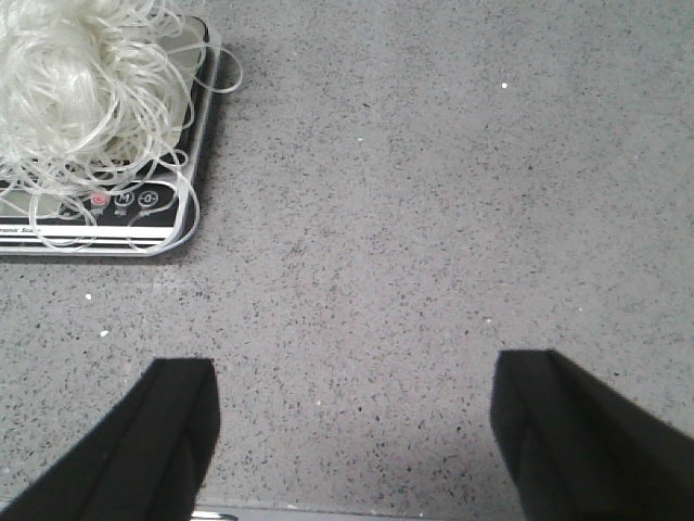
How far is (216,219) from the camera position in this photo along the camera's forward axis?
34.8cm

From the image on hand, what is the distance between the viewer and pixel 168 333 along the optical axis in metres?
0.308

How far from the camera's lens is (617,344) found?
301 millimetres

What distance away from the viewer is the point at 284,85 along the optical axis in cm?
41.3

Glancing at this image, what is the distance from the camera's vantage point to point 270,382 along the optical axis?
292 millimetres

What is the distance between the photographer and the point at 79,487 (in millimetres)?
70

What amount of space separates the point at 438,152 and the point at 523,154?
0.059 m

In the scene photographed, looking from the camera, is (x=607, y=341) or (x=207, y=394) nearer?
(x=207, y=394)

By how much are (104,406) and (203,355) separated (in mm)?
56

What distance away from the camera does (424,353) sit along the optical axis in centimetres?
30.0

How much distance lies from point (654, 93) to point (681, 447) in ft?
1.331

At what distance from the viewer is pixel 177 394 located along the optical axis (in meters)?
0.092

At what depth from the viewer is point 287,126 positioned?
0.391 metres

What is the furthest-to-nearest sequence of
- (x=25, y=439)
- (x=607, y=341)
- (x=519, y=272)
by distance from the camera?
(x=519, y=272)
(x=607, y=341)
(x=25, y=439)

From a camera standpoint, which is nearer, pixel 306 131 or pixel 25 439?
pixel 25 439

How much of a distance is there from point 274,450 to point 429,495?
0.262ft

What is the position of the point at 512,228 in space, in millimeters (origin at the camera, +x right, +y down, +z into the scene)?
(108, -12, 343)

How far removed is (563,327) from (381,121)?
7.50 inches

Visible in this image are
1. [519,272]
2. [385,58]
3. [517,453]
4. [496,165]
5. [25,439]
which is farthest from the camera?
[385,58]

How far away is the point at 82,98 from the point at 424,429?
10.18 inches

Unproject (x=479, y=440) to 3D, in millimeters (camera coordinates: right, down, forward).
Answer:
(70, 98, 275)

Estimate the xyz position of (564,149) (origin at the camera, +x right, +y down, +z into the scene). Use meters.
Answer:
(0.155, -0.069, 0.377)
